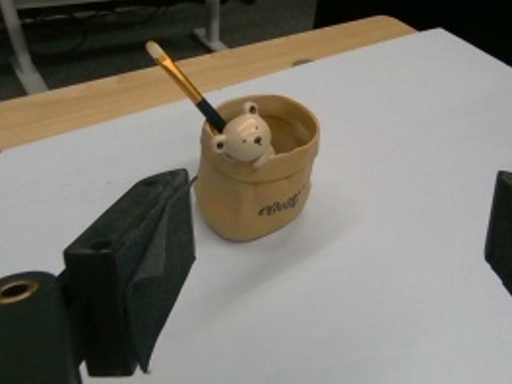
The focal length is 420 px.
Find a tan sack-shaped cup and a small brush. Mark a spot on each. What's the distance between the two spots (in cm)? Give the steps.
Tan sack-shaped cup: at (251, 198), depth ≈ 27.2 cm
Small brush: at (163, 59), depth ≈ 24.7 cm
Difference in the image plane ≈ 9.7 cm
Depth difference = 27.2 − 24.7 = 2.5 cm
Distance = √(difference in the image plane² + depth difference²) = √(9.7² + 2.5²) = 10.0 cm
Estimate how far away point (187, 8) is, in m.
2.11
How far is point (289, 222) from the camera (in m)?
0.32
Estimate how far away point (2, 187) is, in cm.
30.7
